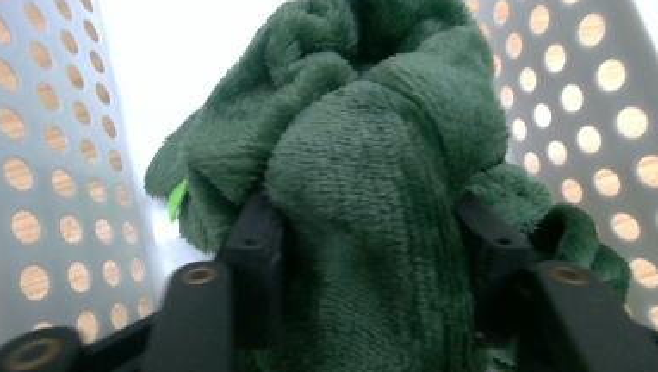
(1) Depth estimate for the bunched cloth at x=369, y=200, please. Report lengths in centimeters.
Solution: 7.6 cm
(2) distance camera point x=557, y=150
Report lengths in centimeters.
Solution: 13.1 cm
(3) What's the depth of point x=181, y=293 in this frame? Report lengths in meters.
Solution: 0.064 m
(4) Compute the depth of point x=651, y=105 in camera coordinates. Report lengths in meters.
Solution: 0.096 m
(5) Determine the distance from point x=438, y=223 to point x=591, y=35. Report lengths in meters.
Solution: 0.078 m
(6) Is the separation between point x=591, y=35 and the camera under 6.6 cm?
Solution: no
